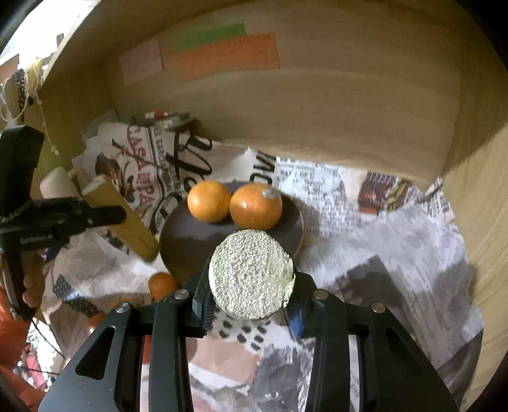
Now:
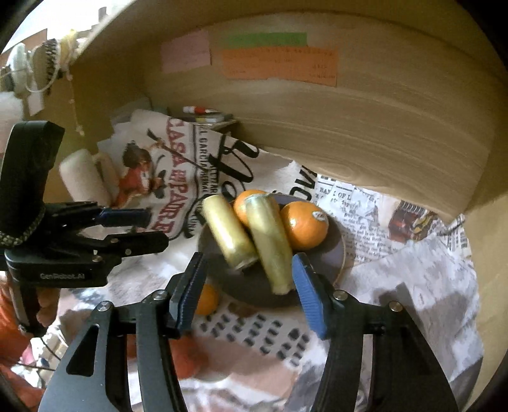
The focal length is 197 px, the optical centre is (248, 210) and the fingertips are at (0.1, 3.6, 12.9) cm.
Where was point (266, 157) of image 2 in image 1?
[221, 149]
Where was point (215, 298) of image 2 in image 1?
[170, 283]
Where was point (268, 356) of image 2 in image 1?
[228, 340]
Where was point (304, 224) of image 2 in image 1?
[254, 205]
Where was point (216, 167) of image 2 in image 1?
[174, 165]
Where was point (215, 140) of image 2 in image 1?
[169, 140]
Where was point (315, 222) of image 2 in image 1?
[265, 201]
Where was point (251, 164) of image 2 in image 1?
[208, 157]
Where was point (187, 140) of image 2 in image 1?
[146, 144]
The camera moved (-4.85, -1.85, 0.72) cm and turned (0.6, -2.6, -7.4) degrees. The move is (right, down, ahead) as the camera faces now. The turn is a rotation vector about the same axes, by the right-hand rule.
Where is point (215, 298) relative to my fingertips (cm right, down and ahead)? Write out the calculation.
Match in image 1: (170, 283)
Lens distortion: too large to triangulate
Depth ≈ 19.0 cm
Right of the camera ≈ -3.4 cm
Down from the camera ≈ 9.3 cm
From the fingertips = (right, down, depth) - fingertips = (-3.4, 9.3, 19.0) - (0.1, 3.6, 12.9) = (-3.5, 5.7, 6.1) cm
Between the fingers? no
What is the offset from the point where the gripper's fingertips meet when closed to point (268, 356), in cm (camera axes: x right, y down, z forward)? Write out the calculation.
Match in image 1: (228, 340)
Lens distortion: too large to triangulate
Depth ≈ 15.5 cm
Right of the camera ≈ 2.1 cm
Down from the camera ≈ 14.6 cm
From the fingertips = (right, down, depth) - fingertips = (2.1, 14.6, 15.5) - (0.1, 3.6, 12.9) = (2.0, 11.0, 2.6) cm
Between the fingers? no
